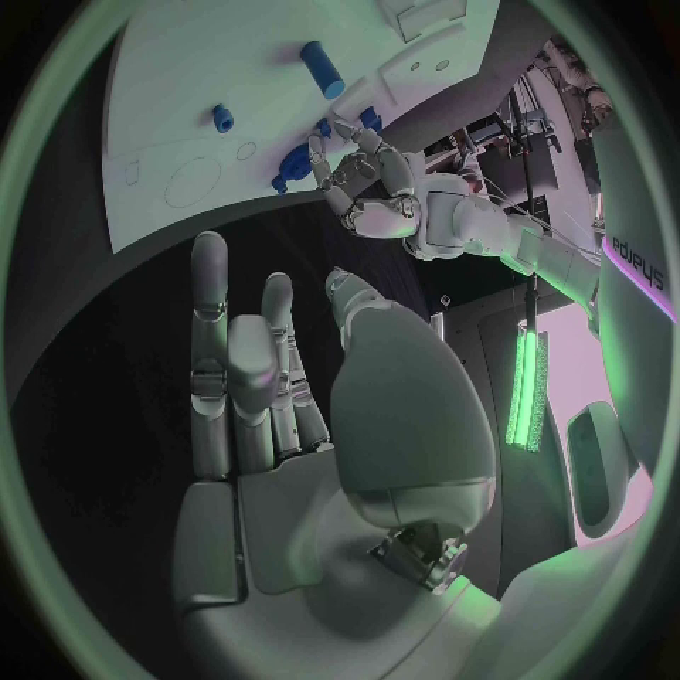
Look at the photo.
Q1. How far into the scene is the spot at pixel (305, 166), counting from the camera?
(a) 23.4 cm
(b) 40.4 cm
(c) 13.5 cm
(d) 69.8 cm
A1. a

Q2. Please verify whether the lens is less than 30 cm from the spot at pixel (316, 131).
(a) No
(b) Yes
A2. b

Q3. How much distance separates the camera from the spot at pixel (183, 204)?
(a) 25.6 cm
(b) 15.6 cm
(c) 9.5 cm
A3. b

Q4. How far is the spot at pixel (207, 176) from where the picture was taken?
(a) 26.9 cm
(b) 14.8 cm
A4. b

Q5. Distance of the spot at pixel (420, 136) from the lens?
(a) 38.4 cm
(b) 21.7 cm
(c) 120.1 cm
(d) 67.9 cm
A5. a

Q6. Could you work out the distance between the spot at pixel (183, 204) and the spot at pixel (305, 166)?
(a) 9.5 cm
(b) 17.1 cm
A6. b

